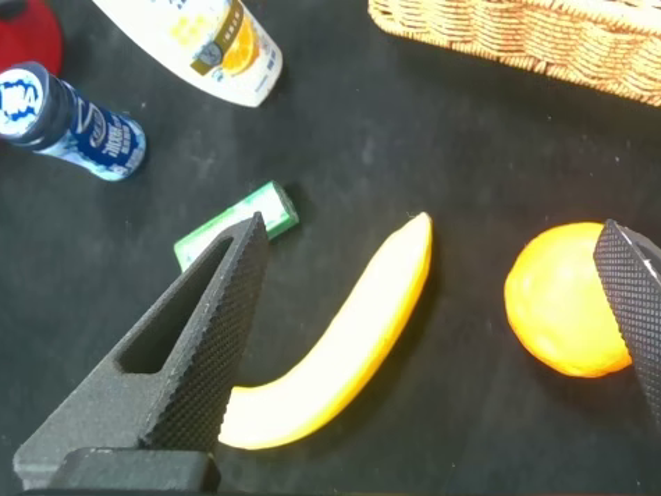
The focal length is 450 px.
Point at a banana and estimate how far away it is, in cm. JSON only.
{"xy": [345, 347], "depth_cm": 23.7}
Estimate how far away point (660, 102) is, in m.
0.248
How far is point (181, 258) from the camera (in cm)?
29.2
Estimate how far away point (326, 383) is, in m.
0.237
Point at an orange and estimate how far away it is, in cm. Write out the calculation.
Location: (560, 301)
Opposite edges: (547, 232), (577, 377)
Apparent span = sqrt((577 - 547)^2 + (377 - 232)^2) = 148 px
True span: about 6.7 cm
Distance from the camera = focal length * true span / apparent span = 450 * 6.7 / 148 = 20.4 cm
